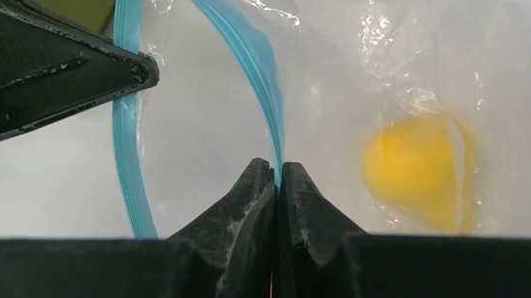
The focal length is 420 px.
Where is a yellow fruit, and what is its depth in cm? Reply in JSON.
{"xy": [412, 172], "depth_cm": 30.9}
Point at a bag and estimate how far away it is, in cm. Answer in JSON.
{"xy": [351, 76], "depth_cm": 35.6}
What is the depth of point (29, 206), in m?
0.518
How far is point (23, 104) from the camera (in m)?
0.208
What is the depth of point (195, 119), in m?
0.421
